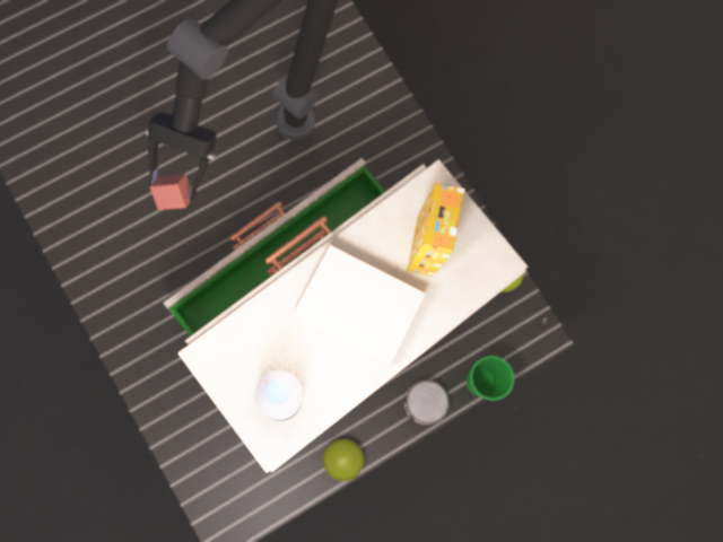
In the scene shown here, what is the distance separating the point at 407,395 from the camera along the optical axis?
160.3 centimetres

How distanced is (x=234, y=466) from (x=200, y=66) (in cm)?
77.8

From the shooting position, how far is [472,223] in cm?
126.2

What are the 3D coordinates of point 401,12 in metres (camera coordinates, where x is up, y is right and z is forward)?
(0.783, 0.121, 2.497)

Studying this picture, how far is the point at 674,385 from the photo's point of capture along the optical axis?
7.625 feet

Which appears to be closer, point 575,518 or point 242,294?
point 242,294

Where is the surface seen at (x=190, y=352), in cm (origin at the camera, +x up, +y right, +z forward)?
(-11.9, -25.0, 119.0)

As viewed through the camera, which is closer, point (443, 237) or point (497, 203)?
point (443, 237)

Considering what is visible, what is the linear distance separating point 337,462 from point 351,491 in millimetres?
709

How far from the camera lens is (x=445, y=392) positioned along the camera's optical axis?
1609 millimetres

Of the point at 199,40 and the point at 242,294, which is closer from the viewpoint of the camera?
the point at 199,40

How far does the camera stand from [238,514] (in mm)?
1564

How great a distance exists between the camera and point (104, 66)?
1.729 m

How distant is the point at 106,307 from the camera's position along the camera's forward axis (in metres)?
1.625

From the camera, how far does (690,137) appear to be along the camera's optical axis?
248.3 cm

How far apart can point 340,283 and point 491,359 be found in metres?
0.492

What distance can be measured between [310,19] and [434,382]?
0.719m
